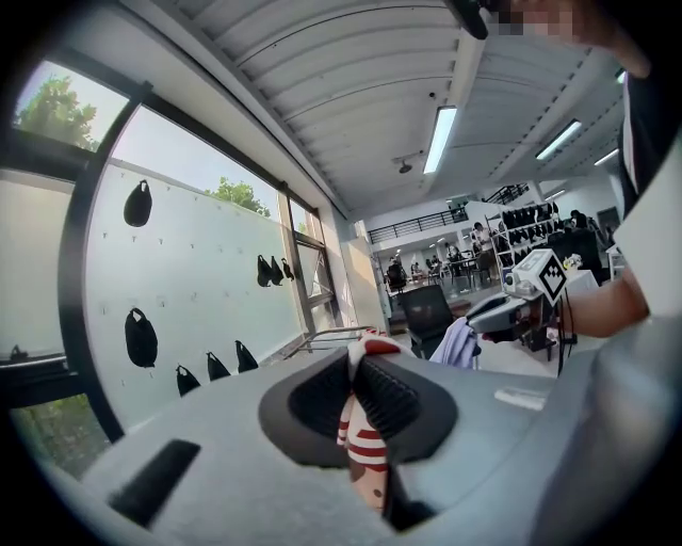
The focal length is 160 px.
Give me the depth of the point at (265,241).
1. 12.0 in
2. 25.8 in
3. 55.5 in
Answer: 3
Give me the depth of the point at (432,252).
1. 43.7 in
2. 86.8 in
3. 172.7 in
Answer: 3
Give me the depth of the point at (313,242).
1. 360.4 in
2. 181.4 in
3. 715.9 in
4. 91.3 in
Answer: 4
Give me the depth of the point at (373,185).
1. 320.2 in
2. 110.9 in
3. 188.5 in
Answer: 2
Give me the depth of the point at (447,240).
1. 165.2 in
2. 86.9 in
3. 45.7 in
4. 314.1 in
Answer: 1
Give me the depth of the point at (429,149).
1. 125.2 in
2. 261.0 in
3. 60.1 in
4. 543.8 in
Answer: 3
